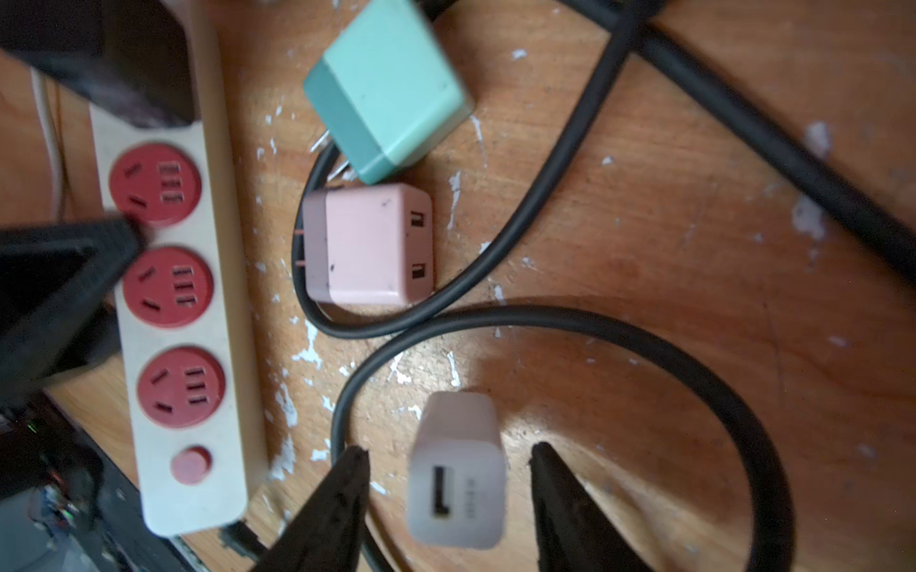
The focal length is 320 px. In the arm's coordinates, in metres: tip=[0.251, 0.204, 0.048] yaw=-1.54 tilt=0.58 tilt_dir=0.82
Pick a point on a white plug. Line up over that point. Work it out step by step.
White plug: at (456, 470)
Going straight down, the gripper lands at: (450, 462)
Error right in the image ≈ 0.006 m
Error up in the image ≈ 0.005 m, after correcting for the viewing angle (in raw pixels, the point is below the landing spot)
Image right, in the arm's axes = (cos(yaw), sin(yaw)) = (cos(-1.54), sin(-1.54)) = (0.031, -1.000)
Image up, in the arm's axes = (-sin(yaw), cos(yaw)) = (1.000, 0.031)
Move = error right * image right + error up * image up = 0.006 * (0.031, -1.000) + 0.005 * (1.000, 0.031) = (0.005, -0.006) m
New position = tip + move = (0.251, 0.204) + (0.005, -0.006) = (0.256, 0.198) m
Distance to move = sqrt(0.005^2 + (-0.006)^2) = 0.008 m
Lined up already (within 0.02 m)? 0.008 < 0.02, so yes
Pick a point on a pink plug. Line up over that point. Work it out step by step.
Pink plug: at (366, 245)
Going straight down, the gripper lands at: (450, 462)
Error right in the image ≈ -0.036 m
Error up in the image ≈ 0.060 m
Image right, in the arm's axes = (cos(yaw), sin(yaw)) = (cos(-1.54), sin(-1.54)) = (0.031, -1.000)
Image up, in the arm's axes = (-sin(yaw), cos(yaw)) = (1.000, 0.031)
Move = error right * image right + error up * image up = -0.036 * (0.031, -1.000) + 0.060 * (1.000, 0.031) = (0.059, 0.038) m
New position = tip + move = (0.251, 0.204) + (0.059, 0.038) = (0.310, 0.242) m
Distance to move = sqrt(0.059^2 + 0.038^2) = 0.070 m
Lined up already (within 0.02 m)? 0.070 >= 0.02, so no
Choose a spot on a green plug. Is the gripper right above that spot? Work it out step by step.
Green plug: at (386, 88)
Going straight down, the gripper lands at: (450, 462)
Error right in the image ≈ -0.025 m
Error up in the image ≈ 0.106 m
Image right, in the arm's axes = (cos(yaw), sin(yaw)) = (cos(-1.54), sin(-1.54)) = (0.031, -1.000)
Image up, in the arm's axes = (-sin(yaw), cos(yaw)) = (1.000, 0.031)
Move = error right * image right + error up * image up = -0.025 * (0.031, -1.000) + 0.106 * (1.000, 0.031) = (0.105, 0.028) m
New position = tip + move = (0.251, 0.204) + (0.105, 0.028) = (0.356, 0.232) m
Distance to move = sqrt(0.105^2 + 0.028^2) = 0.109 m
Lined up (within 0.02 m)? 0.109 >= 0.02, so no
